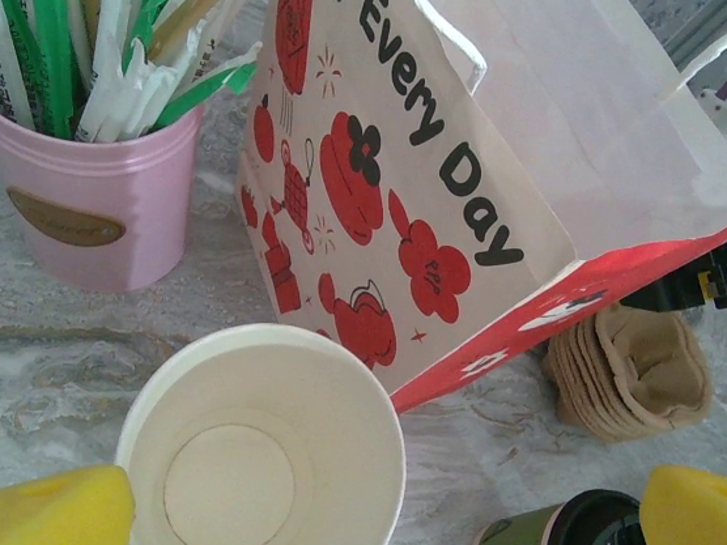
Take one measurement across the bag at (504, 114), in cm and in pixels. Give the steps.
Real size ≈ 27.6 cm
Opposite edges: (256, 250), (651, 34)
Size in pixels = sqrt((651 - 256)^2 + (250 - 34)^2) = 450 px
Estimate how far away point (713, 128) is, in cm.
20.1
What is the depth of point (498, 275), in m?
0.164
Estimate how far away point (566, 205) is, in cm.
26.9
